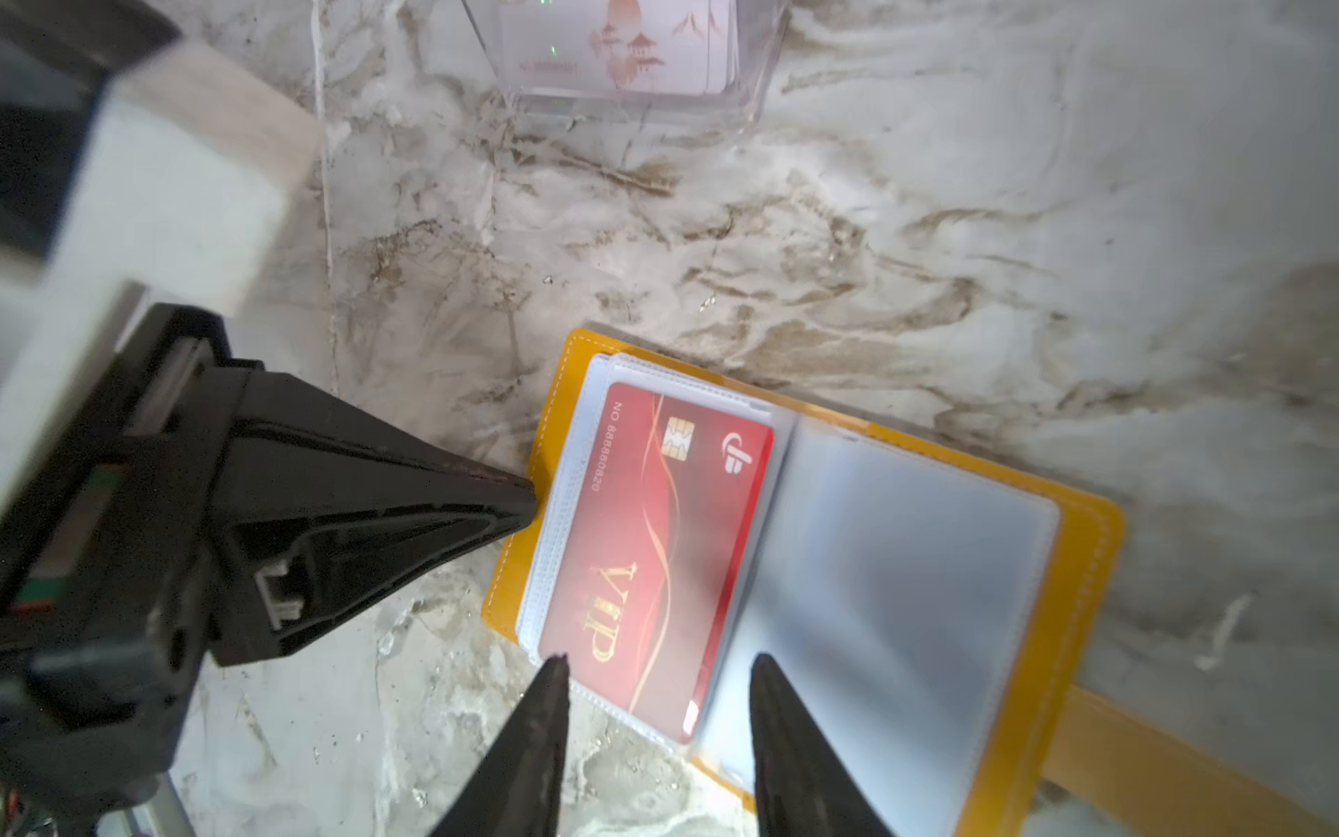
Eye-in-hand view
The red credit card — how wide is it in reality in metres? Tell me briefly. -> Close to 0.05m.
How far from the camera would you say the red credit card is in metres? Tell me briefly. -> The red credit card sits about 0.14m away.
